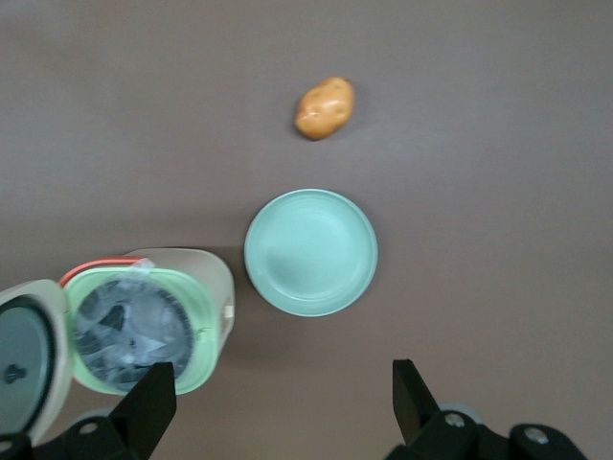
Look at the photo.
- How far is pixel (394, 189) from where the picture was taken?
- approximately 22.7 inches
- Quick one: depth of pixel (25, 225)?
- approximately 23.2 inches
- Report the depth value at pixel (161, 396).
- approximately 5.0 inches
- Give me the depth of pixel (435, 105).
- approximately 21.9 inches
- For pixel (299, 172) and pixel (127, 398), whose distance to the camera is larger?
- pixel (299, 172)
